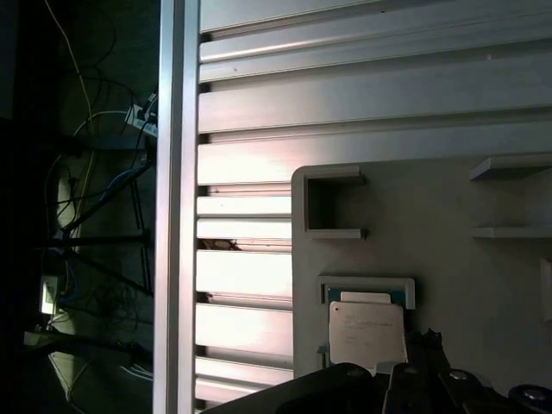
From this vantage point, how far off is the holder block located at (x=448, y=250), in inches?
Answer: The holder block located at (x=448, y=250) sits about 8.6 in away.
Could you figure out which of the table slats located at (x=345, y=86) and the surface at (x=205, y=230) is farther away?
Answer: The surface at (x=205, y=230) is the more distant one.
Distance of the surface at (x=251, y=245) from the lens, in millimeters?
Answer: Around 277 mm.
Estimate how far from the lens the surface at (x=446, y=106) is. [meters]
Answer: I'd say 0.224 m.
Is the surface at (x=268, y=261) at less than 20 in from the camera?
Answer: Yes.
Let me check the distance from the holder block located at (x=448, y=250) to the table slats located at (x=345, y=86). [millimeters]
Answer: Best guess: 131 mm.
